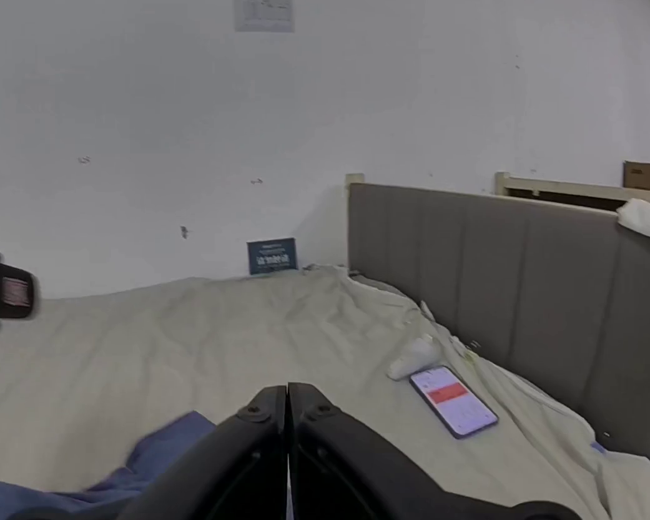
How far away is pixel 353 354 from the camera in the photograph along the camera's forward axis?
68.5 cm

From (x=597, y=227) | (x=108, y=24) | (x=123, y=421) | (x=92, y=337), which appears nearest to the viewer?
(x=597, y=227)

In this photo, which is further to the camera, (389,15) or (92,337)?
(389,15)

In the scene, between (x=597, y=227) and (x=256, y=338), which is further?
(x=256, y=338)

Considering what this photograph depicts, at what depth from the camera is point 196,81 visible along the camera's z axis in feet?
3.478

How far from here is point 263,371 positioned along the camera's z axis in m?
0.636

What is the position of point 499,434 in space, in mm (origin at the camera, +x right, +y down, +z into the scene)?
(256, 255, 442)

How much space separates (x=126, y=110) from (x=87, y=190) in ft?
1.006

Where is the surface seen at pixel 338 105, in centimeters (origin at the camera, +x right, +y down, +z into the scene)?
(5.6, -57.8, 124.7)

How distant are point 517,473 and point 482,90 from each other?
1598mm

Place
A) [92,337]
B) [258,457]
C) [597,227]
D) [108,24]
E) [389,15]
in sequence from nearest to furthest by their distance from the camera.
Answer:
[258,457] < [597,227] < [92,337] < [108,24] < [389,15]

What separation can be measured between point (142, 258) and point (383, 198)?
83.4cm

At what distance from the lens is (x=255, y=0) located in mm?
1048

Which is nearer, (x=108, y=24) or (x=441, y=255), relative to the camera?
(x=441, y=255)

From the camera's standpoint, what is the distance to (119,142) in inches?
40.22

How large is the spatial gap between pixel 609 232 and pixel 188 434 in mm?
629

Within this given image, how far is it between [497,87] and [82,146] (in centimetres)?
181.3

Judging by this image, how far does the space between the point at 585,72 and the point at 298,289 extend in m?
2.270

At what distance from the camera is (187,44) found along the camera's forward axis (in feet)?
3.328

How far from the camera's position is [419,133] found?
4.558ft

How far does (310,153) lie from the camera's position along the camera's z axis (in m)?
1.256

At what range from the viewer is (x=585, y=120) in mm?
1748

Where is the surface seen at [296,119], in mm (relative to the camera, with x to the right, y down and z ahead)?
(-97, -506, 1211)
